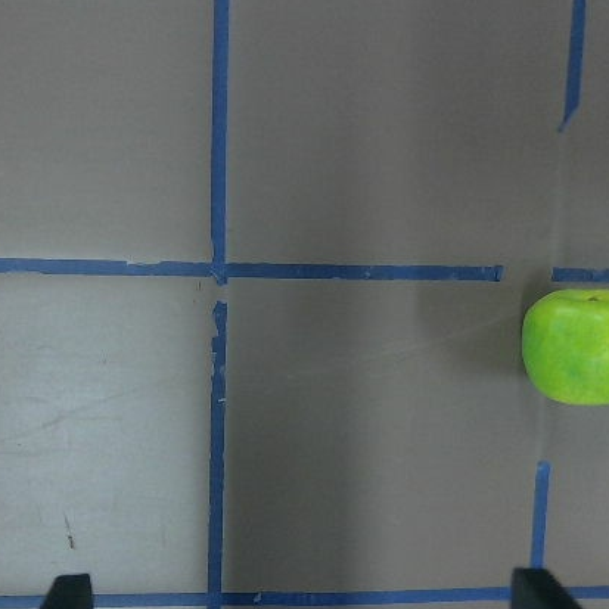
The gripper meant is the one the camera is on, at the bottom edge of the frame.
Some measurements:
In this picture, the green apple is left of the gripper or right?

right

100 mm forward along the gripper axis — would that still leave it short of the green apple?

yes

camera image wise should i go up or down to be aiming at the green apple

up

